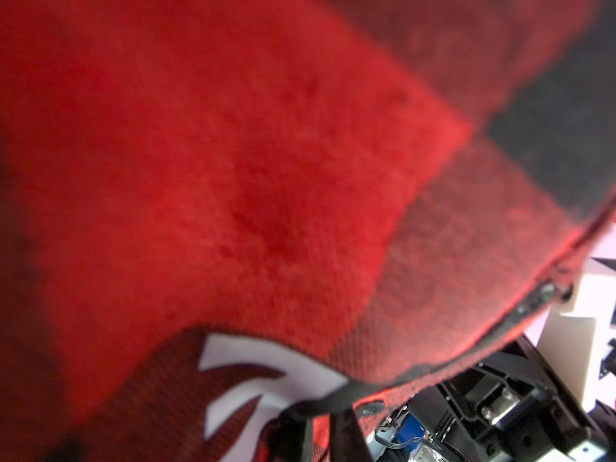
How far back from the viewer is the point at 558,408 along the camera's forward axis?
14.4cm

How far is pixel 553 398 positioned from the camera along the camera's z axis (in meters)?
0.146

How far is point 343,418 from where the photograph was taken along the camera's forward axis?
0.220 ft

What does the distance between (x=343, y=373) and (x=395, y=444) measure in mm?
629

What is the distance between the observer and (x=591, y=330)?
0.426 feet

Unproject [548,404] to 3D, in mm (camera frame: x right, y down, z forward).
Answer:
(150, 101, 148)

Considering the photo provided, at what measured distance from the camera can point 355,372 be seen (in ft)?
0.227

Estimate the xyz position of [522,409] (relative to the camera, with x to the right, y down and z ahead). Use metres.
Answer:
(0.138, 0.107, 0.154)

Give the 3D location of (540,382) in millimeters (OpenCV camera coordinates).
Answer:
(144, 88, 147)

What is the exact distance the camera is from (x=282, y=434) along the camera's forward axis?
64 millimetres

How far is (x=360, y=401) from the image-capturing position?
0.234ft

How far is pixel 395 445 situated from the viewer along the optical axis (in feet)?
1.726

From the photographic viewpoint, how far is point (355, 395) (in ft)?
0.229
